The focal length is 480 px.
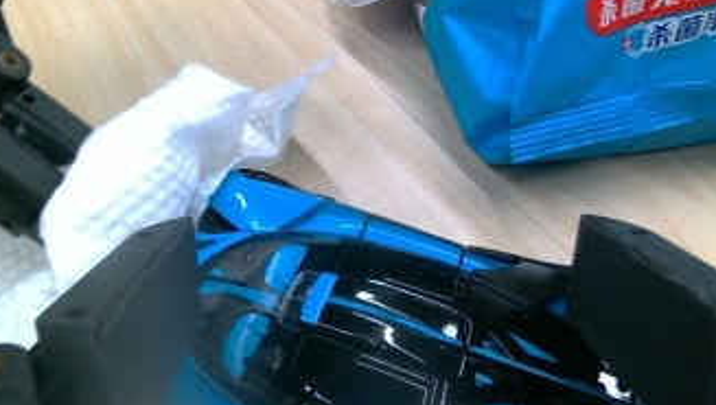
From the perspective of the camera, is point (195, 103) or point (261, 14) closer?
point (195, 103)

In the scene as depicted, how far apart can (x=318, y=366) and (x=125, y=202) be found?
0.05m

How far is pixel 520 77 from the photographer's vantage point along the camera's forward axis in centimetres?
12.2

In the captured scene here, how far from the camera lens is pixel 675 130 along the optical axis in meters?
0.14

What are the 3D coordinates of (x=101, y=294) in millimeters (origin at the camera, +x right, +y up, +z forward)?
(-35, -13, 63)

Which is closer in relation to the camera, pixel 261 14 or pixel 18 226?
pixel 18 226

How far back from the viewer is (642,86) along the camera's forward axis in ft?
0.43

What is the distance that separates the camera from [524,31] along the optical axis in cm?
14.0

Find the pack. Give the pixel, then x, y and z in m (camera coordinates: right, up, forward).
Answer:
(627,53), at (0.071, 0.039, 0.129)

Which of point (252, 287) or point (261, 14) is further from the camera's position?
point (261, 14)

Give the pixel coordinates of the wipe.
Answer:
(152, 184)

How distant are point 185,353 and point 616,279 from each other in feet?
0.24

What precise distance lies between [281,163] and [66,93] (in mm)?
95

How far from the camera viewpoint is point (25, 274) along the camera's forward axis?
12.8 centimetres

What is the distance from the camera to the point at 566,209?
14.9 centimetres

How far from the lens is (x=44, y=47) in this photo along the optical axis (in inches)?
7.90

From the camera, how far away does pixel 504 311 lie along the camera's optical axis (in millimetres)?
96

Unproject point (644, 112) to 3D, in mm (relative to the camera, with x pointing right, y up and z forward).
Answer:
(79, 25, 134)

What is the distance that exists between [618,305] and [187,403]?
0.247 feet
